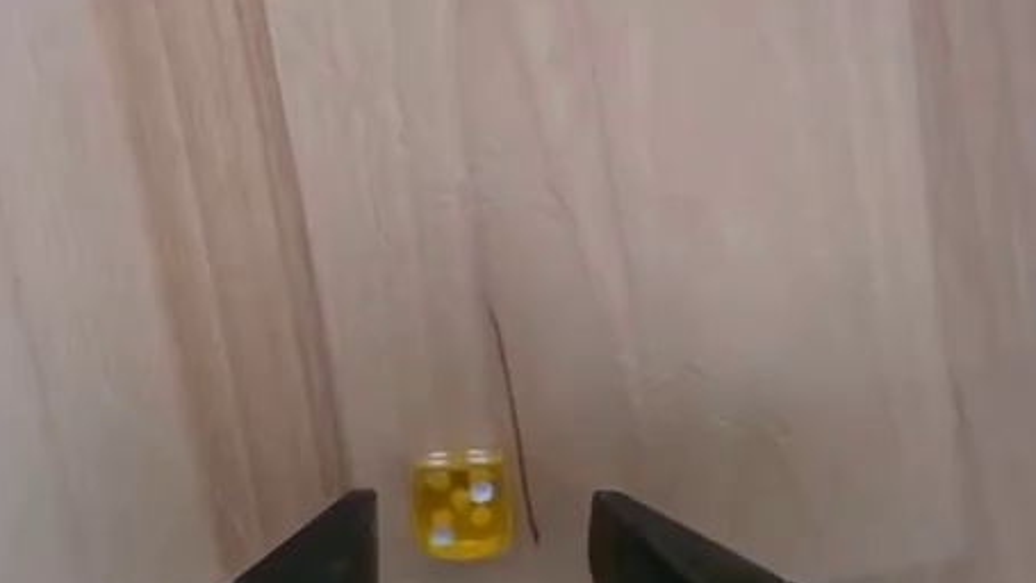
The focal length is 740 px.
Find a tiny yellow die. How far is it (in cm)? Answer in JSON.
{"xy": [463, 504], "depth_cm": 10.8}
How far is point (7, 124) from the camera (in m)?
0.109
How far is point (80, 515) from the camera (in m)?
0.114
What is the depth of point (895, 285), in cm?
10.7
